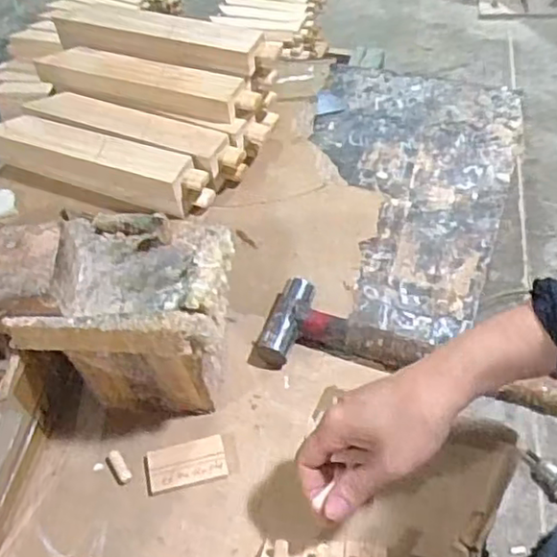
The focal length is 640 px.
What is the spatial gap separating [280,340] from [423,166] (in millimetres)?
296

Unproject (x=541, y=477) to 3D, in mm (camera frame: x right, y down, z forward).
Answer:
(540, 410, 1336)

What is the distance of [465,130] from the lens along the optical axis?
2.550 feet

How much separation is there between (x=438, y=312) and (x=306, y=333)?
0.130 metres

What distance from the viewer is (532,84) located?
219.1 centimetres

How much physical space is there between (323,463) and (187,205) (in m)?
0.373

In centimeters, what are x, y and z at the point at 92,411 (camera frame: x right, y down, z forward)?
(-16.8, 12.0, 57.9)

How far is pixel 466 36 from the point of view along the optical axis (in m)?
2.435

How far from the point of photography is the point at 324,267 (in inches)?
26.26

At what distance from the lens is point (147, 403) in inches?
22.06

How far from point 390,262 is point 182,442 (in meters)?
0.275

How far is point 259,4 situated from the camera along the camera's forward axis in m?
1.905

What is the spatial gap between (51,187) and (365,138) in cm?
38.9

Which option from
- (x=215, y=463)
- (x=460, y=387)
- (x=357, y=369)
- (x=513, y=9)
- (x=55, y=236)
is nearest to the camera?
(x=460, y=387)

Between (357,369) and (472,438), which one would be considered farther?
(357,369)

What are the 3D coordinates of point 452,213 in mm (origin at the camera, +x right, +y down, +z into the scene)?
(188, -70, 698)

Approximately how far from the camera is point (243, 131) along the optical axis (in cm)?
72.4

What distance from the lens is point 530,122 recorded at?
6.748ft

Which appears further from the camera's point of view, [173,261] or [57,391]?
[57,391]

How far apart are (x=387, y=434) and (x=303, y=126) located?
50.6cm

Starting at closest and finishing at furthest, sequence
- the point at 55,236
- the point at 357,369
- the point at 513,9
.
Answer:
1. the point at 55,236
2. the point at 357,369
3. the point at 513,9

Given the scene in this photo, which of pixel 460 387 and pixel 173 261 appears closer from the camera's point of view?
pixel 460 387

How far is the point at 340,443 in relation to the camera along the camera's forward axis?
0.427m
